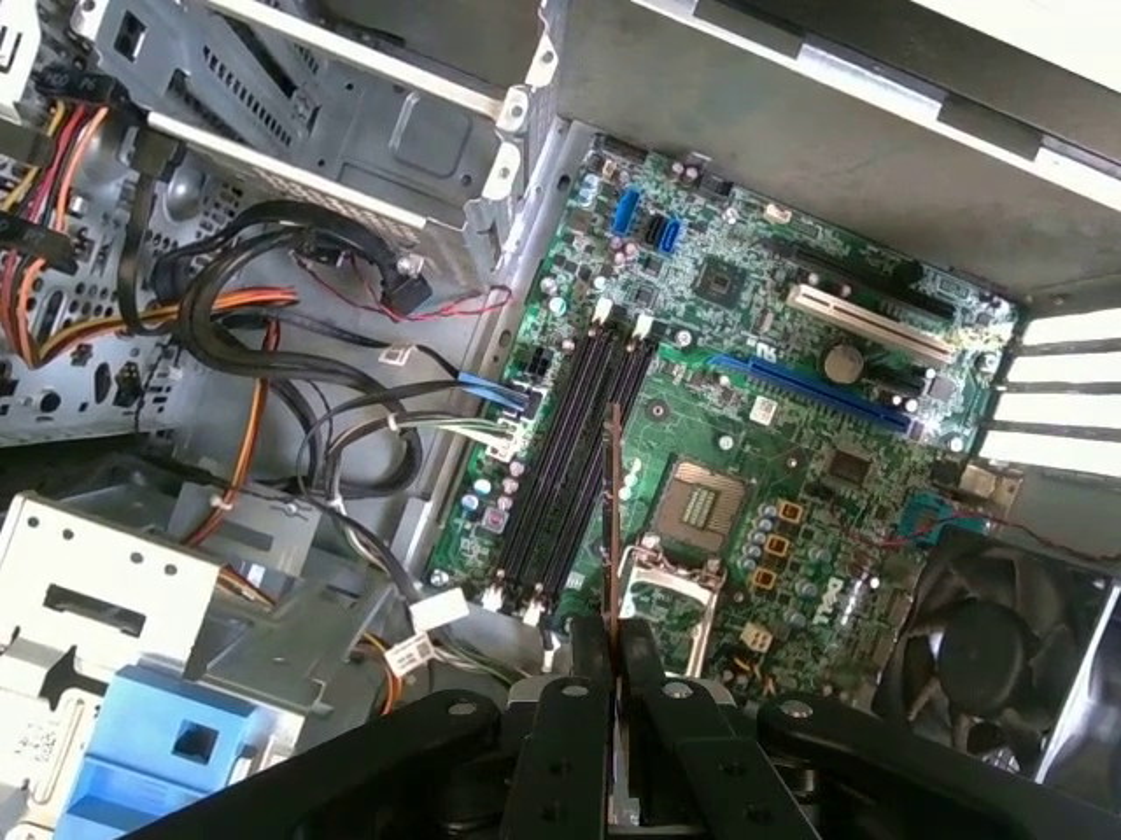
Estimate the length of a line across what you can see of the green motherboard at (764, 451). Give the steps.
Real size ≈ 23.4 cm
Edges: (512, 355), (936, 517)
Apparent size = sqrt((936 - 512)^2 + (517 - 355)^2) = 454 px
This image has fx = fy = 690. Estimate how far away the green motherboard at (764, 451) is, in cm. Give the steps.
Distance = focal length * real size / apparent size = 690 * 23.4 / 454 = 35.6 cm
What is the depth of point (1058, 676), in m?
0.23
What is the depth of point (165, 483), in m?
0.30
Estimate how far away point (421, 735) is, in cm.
9.5
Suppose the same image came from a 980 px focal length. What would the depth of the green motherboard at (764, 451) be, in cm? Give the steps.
Distance = focal length * real size / apparent size = 980 * 23.4 / 454 = 50.5 cm
